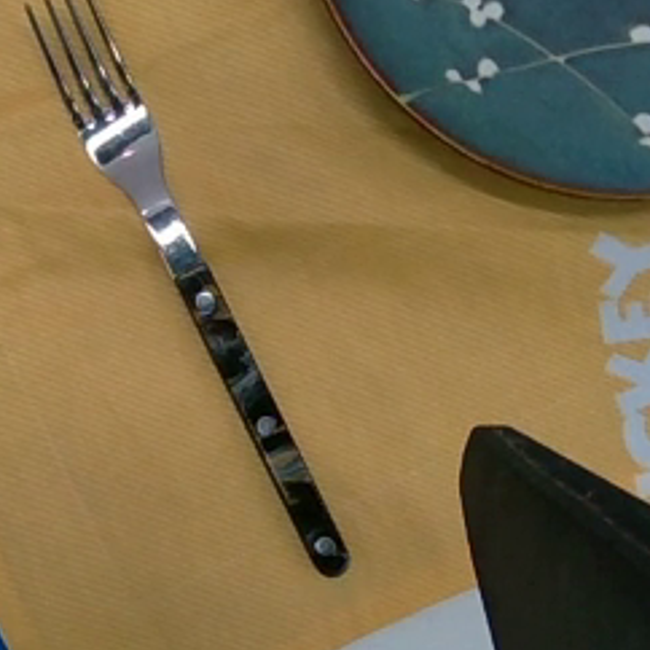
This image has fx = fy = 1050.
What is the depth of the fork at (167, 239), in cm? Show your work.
True span ≈ 20.1 cm
Edges: (69, 27), (320, 571)
Apparent span = √((320 - 69)² + (571 - 27)²) = 599 px
Depth = focal length × true span / apparent span = 1050 × 20.1 / 599 = 35.2 cm
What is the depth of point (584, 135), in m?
0.34
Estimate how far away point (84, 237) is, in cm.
35.0
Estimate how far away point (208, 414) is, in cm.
35.5
